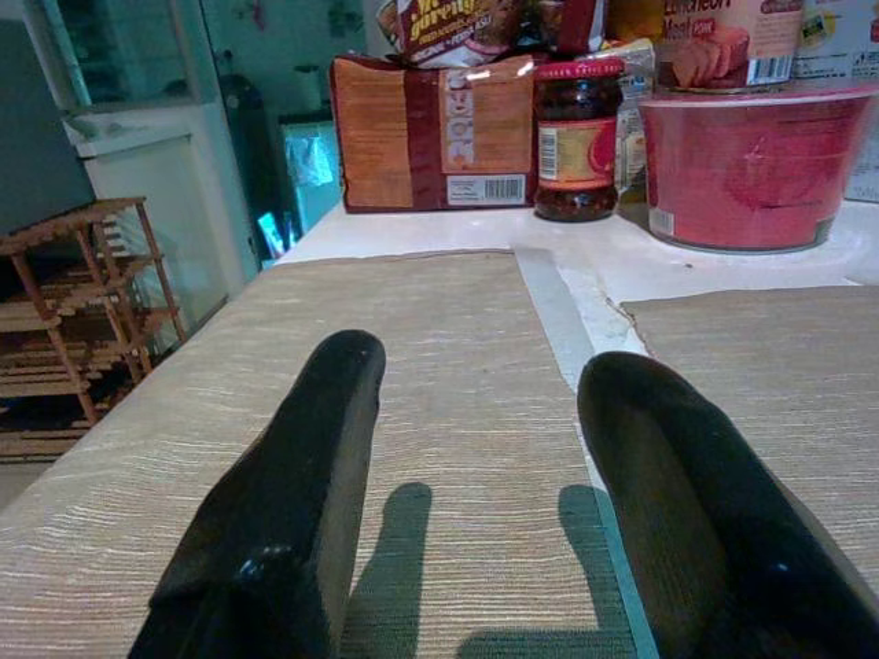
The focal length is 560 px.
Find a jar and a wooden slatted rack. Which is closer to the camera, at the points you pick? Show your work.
Jar: at (578, 92), depth ~ 37.5 cm
Wooden slatted rack: at (56, 332), depth ~ 118.0 cm
Depths: 37.5 < 118.0
Closer: jar
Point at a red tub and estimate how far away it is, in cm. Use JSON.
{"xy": [749, 170], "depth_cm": 29.6}
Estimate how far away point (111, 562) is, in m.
0.143
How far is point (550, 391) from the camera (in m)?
0.201
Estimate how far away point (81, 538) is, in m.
0.151
